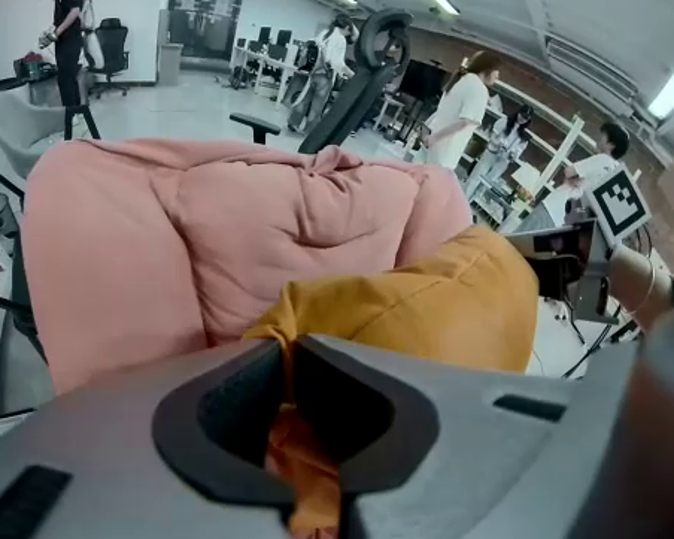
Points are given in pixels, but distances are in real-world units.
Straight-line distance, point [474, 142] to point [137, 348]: 434.6 cm.
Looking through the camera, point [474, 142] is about 310.9 cm away.
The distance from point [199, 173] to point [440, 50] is 523.6 cm.
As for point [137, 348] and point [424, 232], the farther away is point [424, 232].
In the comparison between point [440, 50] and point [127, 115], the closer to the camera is point [127, 115].
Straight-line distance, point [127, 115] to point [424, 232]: 318.9 cm.
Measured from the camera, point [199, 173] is 17.0 cm away.
